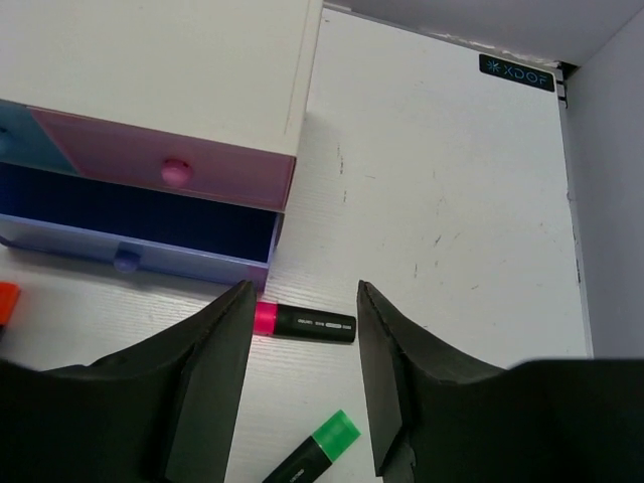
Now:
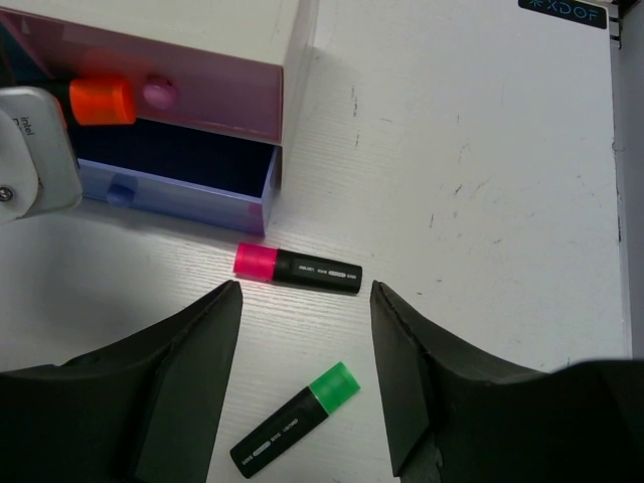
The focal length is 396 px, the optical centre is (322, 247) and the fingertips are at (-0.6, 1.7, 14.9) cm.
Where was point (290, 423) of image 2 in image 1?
[296, 473]
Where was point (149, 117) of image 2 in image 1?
[159, 189]
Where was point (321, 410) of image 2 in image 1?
[325, 458]
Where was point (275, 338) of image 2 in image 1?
[277, 389]
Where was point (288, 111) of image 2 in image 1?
[293, 184]
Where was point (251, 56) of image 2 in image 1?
[266, 148]
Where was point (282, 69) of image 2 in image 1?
[295, 159]
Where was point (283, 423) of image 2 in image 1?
[290, 473]
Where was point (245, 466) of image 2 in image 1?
out of view
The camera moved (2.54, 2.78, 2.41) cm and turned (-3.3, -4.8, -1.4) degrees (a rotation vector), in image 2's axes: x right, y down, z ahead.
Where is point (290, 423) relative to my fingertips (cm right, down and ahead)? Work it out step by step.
In image 1: (296, 473)
Lens distortion: small
With the camera's turn undone = (296, 473) rotated by (3.3, 4.8, 1.4) degrees = (324, 443)
Disparity in x = 324 - 290 = 34 px
Pixels from centre = 324 - 322 = 2 px
Depth = (focal length * move right - pixels from centre * move ahead) / disparity = (396 * 2.54 - 2 * 2.41) / 34 = (1005.84 - 4.82) / 34 = 1001.02 / 34 = 29.4 cm
Right of the camera = (x - centre x) * depth / focal length = (290 - 322) * 29.4 / 396 = -2.4 cm
Down from the camera = (y - centre y) * depth / focal length = (423 - 247) * 29.4 / 396 = 13.1 cm
From the fingertips = (right, down, depth) - fingertips = (-2.4, 13.1, 29.4) - (-0.6, 1.7, 14.9) = (-1.8, 11.4, 14.5) cm
Between the fingers? no
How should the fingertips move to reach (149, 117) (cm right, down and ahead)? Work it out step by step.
In image 1: (159, 189)
Lens distortion: small
With the camera's turn undone = (159, 189) rotated by (3.3, 4.8, 1.4) degrees = (197, 164)
Disparity in x = 197 - 149 = 48 px
Pixels from centre = 197 - 322 = -125 px
Depth = (focal length * move right - pixels from centre * move ahead) / disparity = (396 * 2.54 - (-125) * 2.41) / 48 = (1005.84 - (-301.25)) / 48 = 1307.09 / 48 = 27.2 cm
Right of the camera ≈ -12.1 cm
Down from the camera ≈ -9.1 cm
From the fingertips = (right, down, depth) - fingertips = (-12.1, -9.1, 27.2) - (-0.6, 1.7, 14.9) = (-11.5, -10.8, 12.3) cm
Between the fingers? no
